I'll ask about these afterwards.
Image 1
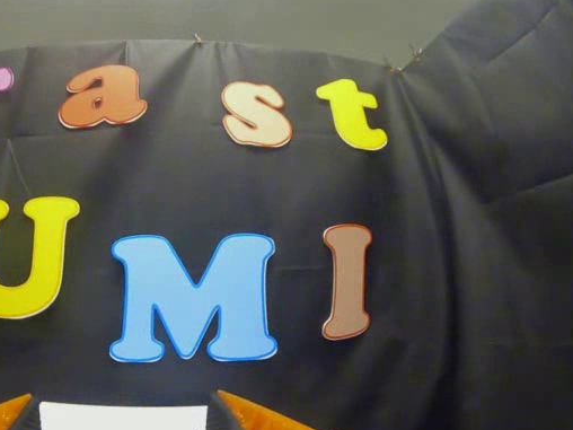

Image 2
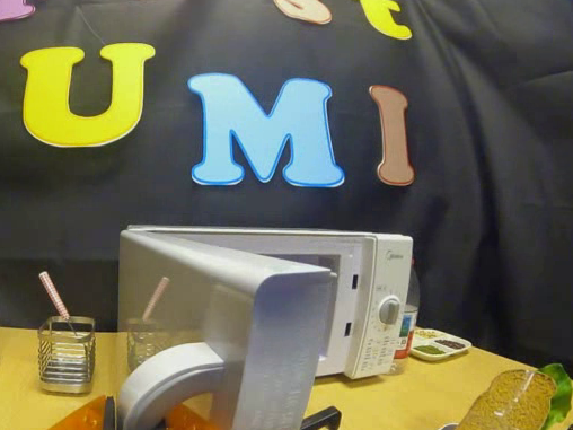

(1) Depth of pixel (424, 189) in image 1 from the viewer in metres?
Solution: 1.016 m
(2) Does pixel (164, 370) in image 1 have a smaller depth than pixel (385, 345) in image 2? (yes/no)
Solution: no
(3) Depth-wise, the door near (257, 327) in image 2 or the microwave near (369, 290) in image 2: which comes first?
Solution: the door
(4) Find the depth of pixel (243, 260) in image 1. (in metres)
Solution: 0.766 m
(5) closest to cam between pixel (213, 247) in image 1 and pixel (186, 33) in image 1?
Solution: pixel (213, 247) in image 1
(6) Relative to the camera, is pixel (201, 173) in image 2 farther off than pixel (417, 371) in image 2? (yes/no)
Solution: yes
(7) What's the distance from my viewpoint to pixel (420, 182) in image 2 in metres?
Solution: 0.986 m
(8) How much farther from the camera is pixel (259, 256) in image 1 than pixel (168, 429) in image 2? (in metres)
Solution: 0.684 m
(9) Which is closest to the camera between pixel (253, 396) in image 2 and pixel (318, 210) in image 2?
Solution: pixel (253, 396) in image 2
